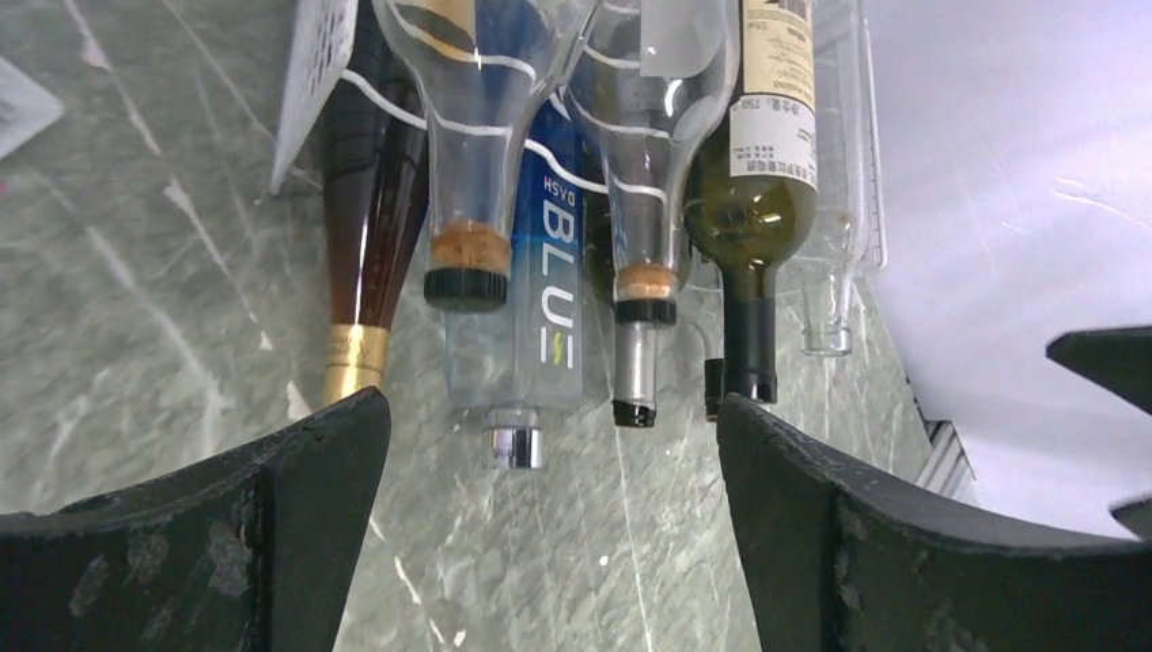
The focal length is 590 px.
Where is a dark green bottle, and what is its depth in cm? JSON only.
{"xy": [750, 218], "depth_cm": 30.8}
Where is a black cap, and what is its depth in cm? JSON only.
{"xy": [462, 288], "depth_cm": 19.7}
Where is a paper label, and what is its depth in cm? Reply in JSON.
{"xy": [789, 33], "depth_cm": 31.6}
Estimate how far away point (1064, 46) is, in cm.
52.1
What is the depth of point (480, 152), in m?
0.213
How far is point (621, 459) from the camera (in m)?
0.429
